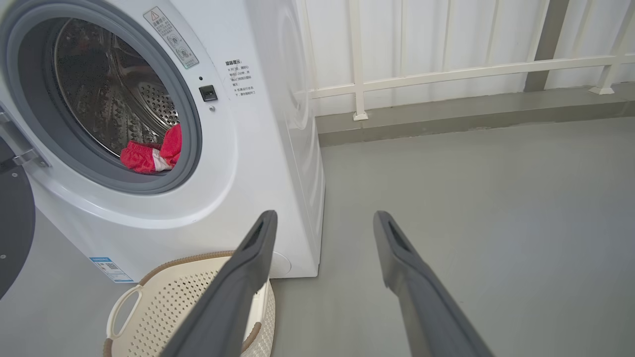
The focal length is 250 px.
Under 180 cm from the camera, the white railing at pixel (446, 74)?
[A] Yes [B] No
[A] Yes
Taking depth into account, what's the distance between the low kerb at pixel (471, 114) and the white railing at pixel (446, 74)?
[A] 66.3 cm [B] 20.5 cm [C] 36.9 cm [D] 11.4 cm
[B] 20.5 cm
Give an estimate of the distance between pixel (195, 168) and the clothes at pixel (151, 153).
[A] 8.3 cm [B] 15.0 cm [C] 27.2 cm
[B] 15.0 cm
Let me know the depth of pixel (361, 242).
[A] 92.7 cm [B] 66.1 cm
[B] 66.1 cm
How far is pixel (335, 179) to pixel (316, 211)?
[A] 48.1 cm [B] 32.5 cm
[B] 32.5 cm
Give the depth of the low kerb at pixel (471, 114) relative to the camera.
[A] 200.4 cm [B] 101.8 cm
[B] 101.8 cm
